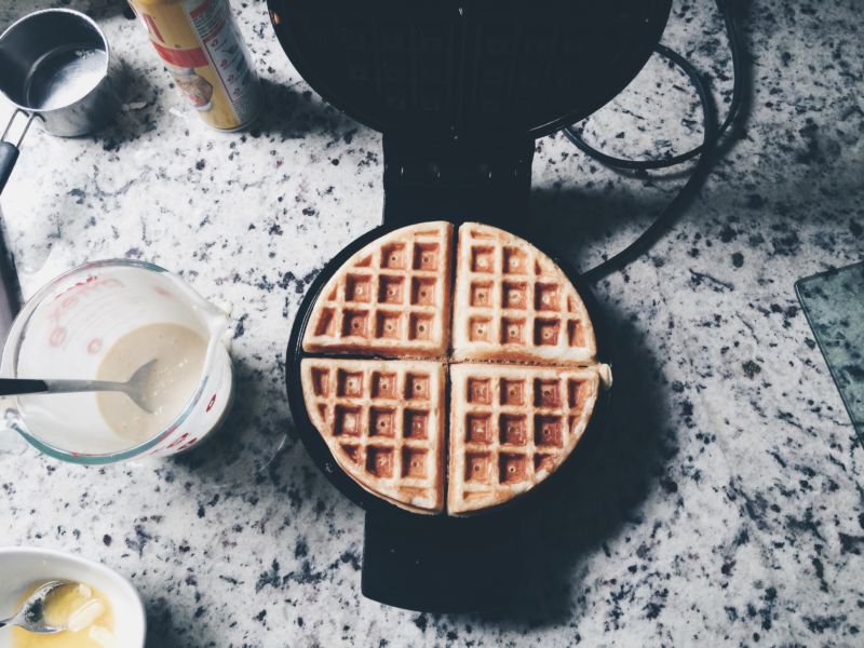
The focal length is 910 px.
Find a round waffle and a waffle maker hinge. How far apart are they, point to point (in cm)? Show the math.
Round waffle: pixel (458, 340), depth ≈ 53.5 cm
Waffle maker hinge: pixel (457, 180), depth ≈ 54.7 cm
Difference across the image ≈ 9.6 cm
Depth difference = 54.7 - 53.5 = 1.2 cm
Distance = √(difference across the image² + depth difference²) = √(9.6² + 1.2²) = 9.7 cm
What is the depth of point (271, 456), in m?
0.57
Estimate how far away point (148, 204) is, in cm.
61.2
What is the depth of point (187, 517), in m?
0.56
